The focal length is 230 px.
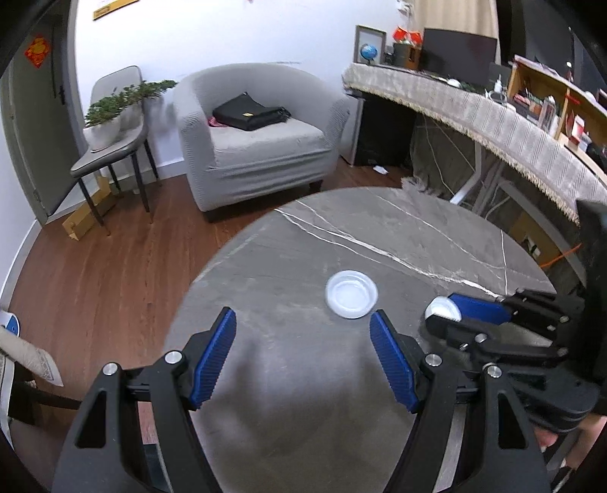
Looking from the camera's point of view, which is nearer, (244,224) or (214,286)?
(214,286)

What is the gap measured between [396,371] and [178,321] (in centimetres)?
15.8

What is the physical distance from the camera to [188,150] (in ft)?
2.281

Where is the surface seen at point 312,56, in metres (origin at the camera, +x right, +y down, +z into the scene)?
(0.069, -1.211, 1.071)

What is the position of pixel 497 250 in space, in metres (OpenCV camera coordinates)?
(0.267, 0.000, 0.234)

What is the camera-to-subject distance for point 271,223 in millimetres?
242

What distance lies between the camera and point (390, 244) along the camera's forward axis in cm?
23.0

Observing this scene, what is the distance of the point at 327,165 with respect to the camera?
1.033m

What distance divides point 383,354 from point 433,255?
169 mm

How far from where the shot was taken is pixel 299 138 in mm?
880

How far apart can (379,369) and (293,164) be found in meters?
0.915

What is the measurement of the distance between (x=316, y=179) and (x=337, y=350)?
3.302 ft

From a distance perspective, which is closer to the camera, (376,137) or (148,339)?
(148,339)

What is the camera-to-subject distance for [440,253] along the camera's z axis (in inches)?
8.83

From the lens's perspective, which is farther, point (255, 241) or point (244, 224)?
point (244, 224)

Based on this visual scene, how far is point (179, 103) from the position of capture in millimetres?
630

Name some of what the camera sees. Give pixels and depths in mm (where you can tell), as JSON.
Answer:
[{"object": "cloth-covered desk", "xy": [493, 113]}, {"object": "chair bearing potted plants", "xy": [110, 113]}, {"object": "grey armchair", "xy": [258, 144], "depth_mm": 814}]

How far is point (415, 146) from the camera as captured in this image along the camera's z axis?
4.566 feet
